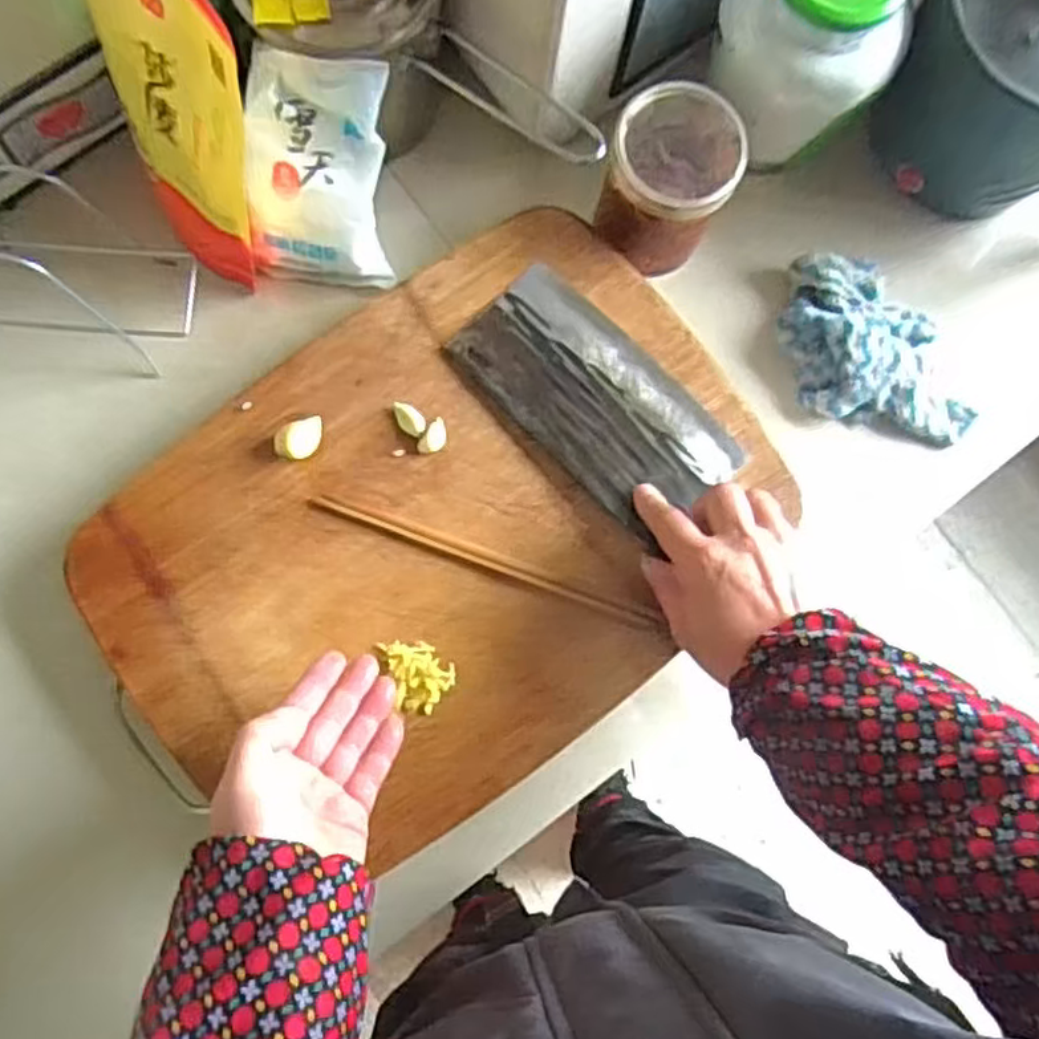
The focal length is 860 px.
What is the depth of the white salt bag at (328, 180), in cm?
56.3
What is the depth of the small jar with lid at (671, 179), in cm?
58.2
